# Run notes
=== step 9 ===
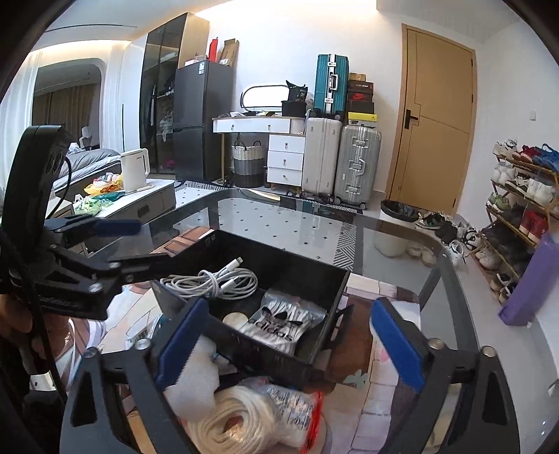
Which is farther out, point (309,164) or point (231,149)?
Comparing point (231,149) and point (309,164), the more distant object is point (231,149).
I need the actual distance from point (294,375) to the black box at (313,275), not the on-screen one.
The vector from point (294,375) to the black box at (313,275) has a length of 11.8 cm.
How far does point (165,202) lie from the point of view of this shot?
From where the picture was taken, point (165,202) is about 101.4 cm away.
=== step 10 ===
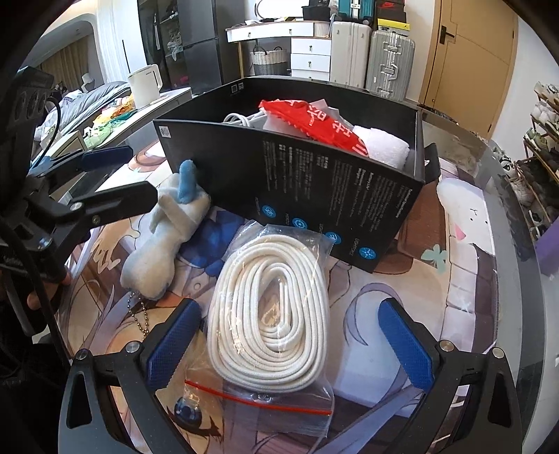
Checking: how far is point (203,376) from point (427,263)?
As the crow flies, point (203,376) to point (427,263) is 16.1 cm.
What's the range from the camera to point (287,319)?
In this image, the depth of point (287,319) is roughly 9.5 cm.
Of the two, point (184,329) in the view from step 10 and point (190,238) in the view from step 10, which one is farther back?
Of point (184,329) in the view from step 10 and point (190,238) in the view from step 10, the camera is farther from point (190,238) in the view from step 10.
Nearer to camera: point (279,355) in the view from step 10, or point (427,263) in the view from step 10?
When point (279,355) in the view from step 10 and point (427,263) in the view from step 10 are compared by distance to the camera, the closer is point (279,355) in the view from step 10.
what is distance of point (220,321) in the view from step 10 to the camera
Seen from the camera, point (220,321) in the view from step 10 lies at a depth of 9.2 cm.
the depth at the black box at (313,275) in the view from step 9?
The black box at (313,275) in the view from step 9 lies at roughly 23.5 cm from the camera.
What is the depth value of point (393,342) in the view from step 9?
The distance from the camera to point (393,342) in the view from step 9 is 7.7 cm.
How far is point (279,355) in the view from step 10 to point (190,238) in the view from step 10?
The vector from point (279,355) in the view from step 10 to point (190,238) in the view from step 10 has a length of 9.5 cm.
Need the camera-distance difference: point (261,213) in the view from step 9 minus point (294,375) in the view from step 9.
Measured from the camera, point (261,213) in the view from step 9 sits behind point (294,375) in the view from step 9 by 41.7 cm.
